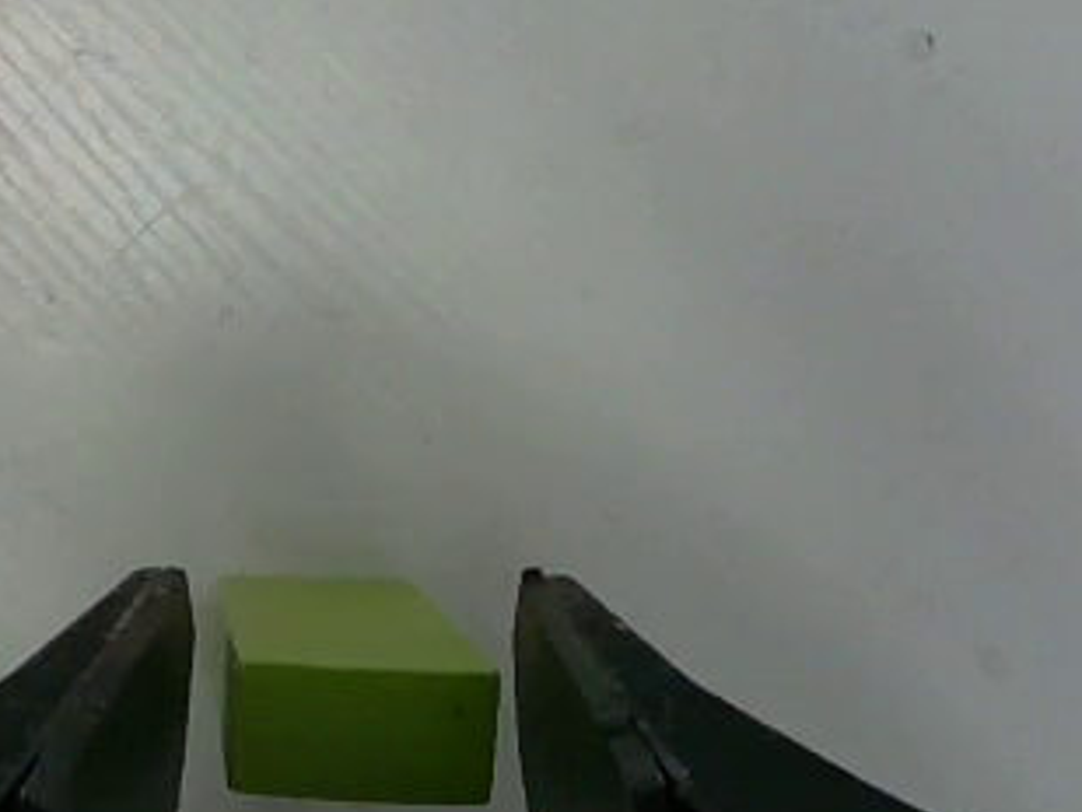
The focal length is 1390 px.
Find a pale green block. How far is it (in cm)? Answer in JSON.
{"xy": [358, 687], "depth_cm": 12.6}
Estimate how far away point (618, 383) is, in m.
0.180
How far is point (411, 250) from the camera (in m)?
0.176
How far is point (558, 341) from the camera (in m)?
0.179
